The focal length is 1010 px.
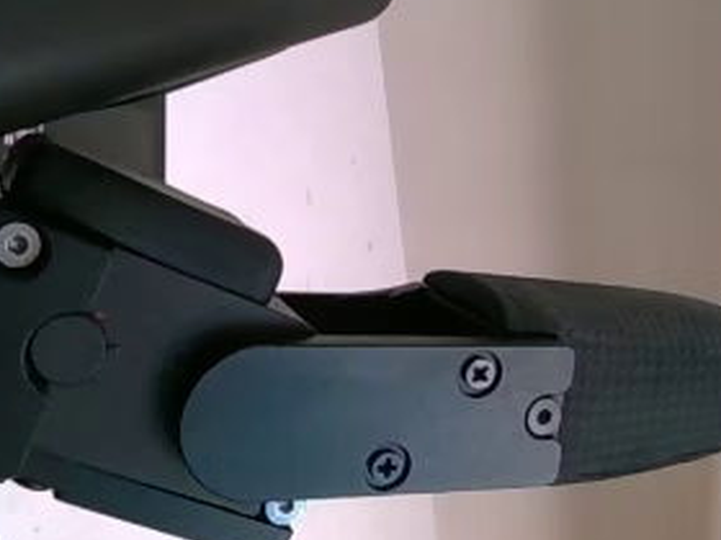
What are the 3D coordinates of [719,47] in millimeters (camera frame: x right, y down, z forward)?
(162, -101, 461)

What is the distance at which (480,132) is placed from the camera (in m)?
0.517

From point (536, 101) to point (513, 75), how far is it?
0.68 inches

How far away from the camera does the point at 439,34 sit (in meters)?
0.498

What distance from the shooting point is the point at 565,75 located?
0.490 meters

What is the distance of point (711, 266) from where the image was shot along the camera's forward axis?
0.514m

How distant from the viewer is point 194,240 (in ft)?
0.262

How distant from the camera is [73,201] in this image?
0.252 ft

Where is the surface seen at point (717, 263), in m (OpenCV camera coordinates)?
(0.176, -0.004, 0.512)

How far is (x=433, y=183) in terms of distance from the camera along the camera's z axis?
53.9 cm

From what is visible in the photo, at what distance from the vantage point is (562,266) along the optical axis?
1.771ft

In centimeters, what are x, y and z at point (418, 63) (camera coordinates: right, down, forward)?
(2.9, -10.5, 50.8)

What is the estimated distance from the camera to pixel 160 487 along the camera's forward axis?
84 millimetres

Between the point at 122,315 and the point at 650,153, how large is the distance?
0.450m
